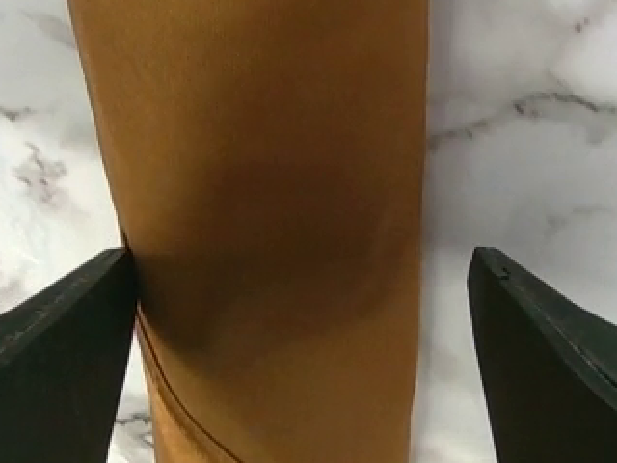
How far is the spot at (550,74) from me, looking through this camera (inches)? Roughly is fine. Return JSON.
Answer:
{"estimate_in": 5}
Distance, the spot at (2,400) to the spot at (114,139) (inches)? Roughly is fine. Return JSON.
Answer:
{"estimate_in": 2}
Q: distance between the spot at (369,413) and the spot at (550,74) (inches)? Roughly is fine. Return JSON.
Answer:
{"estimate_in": 3}
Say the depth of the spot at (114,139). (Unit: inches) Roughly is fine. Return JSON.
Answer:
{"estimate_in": 5}
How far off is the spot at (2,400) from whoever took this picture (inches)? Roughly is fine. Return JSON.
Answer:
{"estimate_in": 4}
